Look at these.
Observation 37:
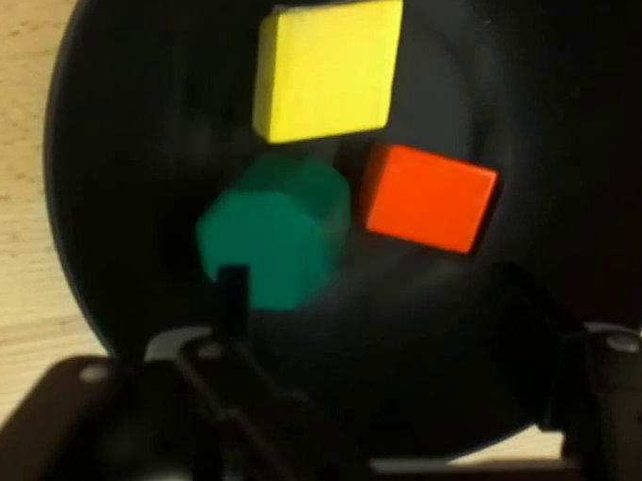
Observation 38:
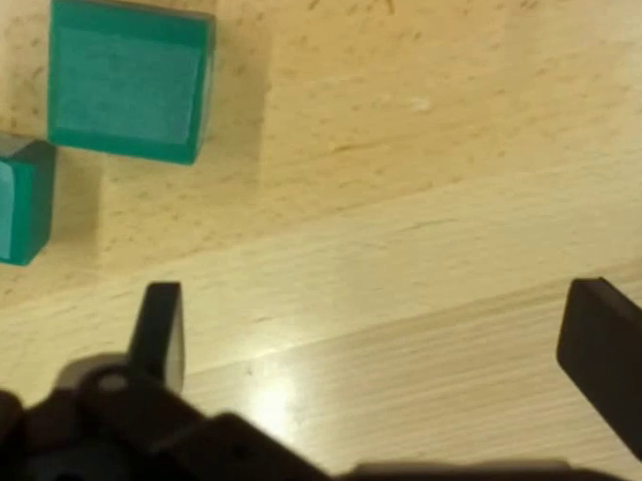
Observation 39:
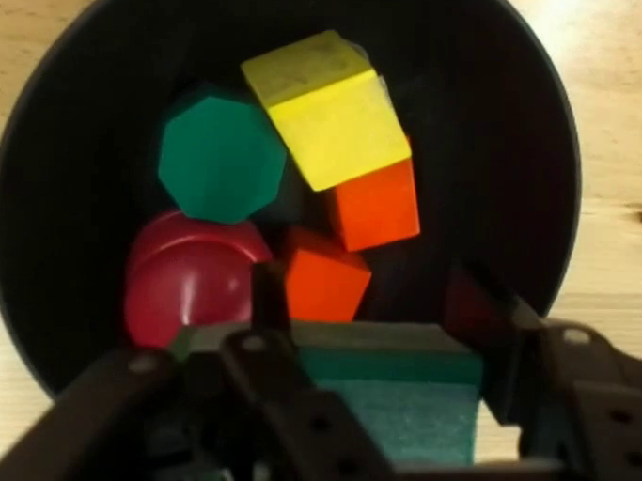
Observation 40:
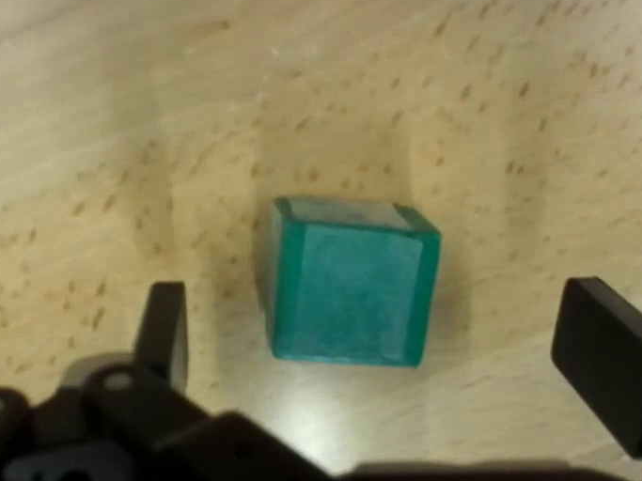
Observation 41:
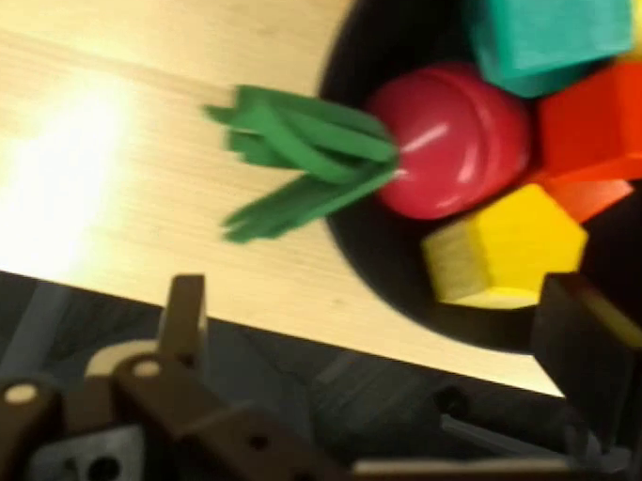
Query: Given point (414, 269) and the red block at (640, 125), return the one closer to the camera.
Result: The red block at (640, 125).
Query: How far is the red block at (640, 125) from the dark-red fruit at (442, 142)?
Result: Approx. 5.5 cm.
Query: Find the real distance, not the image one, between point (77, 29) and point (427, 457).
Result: Approx. 170.8 cm.
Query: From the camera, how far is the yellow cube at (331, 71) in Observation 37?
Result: Approx. 18.5 cm.
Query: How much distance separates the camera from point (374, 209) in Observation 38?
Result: Approx. 22.2 cm.
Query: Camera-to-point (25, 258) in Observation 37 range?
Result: Approx. 22.7 cm.
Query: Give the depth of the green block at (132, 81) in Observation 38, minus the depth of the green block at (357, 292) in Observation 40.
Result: 2.7 cm.
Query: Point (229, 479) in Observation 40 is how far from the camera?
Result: Approx. 8.1 cm.
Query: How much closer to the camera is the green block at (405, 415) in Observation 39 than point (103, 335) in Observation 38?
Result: 9.1 cm.
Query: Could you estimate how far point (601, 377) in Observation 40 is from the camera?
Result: Approx. 14.8 cm.
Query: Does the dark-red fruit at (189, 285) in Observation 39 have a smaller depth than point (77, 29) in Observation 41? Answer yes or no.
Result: Yes.
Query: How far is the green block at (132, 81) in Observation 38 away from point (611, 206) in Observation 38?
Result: Approx. 15.1 cm.
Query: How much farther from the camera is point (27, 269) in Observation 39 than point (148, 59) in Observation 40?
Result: 3.6 cm.
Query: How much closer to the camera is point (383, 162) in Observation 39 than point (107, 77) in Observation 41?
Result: 4.6 cm.
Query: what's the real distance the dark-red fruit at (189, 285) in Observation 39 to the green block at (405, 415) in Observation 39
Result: Approx. 9.0 cm.
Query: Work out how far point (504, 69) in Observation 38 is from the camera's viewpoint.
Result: Approx. 21.0 cm.
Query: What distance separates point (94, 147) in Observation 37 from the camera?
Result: Approx. 17.4 cm.
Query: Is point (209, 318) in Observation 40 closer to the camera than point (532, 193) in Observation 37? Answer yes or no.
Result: Yes.
